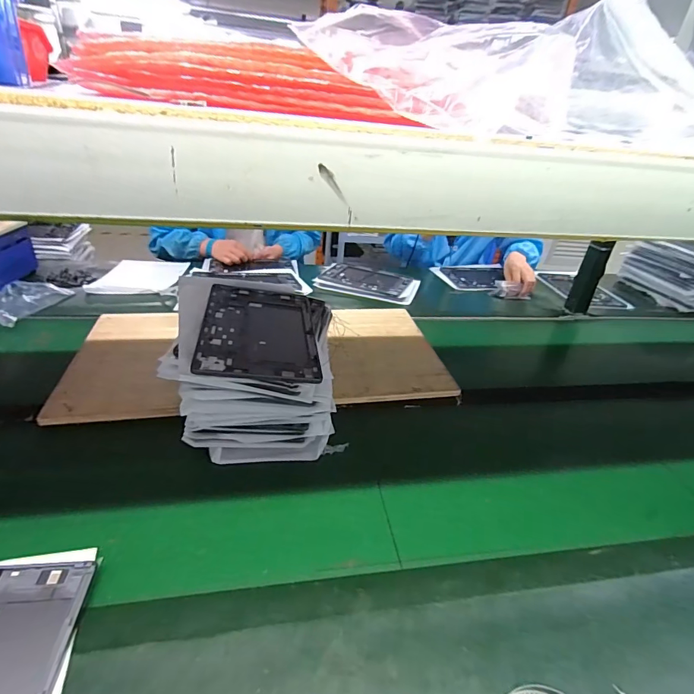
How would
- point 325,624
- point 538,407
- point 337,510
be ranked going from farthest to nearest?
point 538,407
point 337,510
point 325,624

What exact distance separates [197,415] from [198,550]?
16.3 centimetres

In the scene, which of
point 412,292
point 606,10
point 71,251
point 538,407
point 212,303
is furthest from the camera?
point 71,251

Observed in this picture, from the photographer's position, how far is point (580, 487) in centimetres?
61.2

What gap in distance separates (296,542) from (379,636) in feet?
0.509

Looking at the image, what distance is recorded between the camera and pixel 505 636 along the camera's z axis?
43.8 centimetres

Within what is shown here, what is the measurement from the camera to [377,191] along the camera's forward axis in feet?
0.773

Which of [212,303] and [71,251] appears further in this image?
[71,251]

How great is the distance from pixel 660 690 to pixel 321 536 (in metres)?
0.388

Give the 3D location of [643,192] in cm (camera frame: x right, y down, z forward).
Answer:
(20.0, -10.4, 27.2)

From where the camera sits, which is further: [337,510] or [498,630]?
[337,510]

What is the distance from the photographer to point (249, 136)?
21.1cm

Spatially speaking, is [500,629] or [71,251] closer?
[500,629]

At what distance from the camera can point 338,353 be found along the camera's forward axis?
757mm

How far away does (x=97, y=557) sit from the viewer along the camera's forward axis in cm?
45.6

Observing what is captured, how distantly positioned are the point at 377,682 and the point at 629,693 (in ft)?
0.817

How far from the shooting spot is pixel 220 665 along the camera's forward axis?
0.384m

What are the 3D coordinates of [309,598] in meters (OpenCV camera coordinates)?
(-0.041, 0.276, 0.442)

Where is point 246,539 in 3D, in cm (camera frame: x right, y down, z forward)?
(-12.9, 24.8, 52.0)

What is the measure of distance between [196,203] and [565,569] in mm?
574

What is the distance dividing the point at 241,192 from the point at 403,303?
91.0cm

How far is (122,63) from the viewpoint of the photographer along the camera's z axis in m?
0.290

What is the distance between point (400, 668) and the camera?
0.400 m
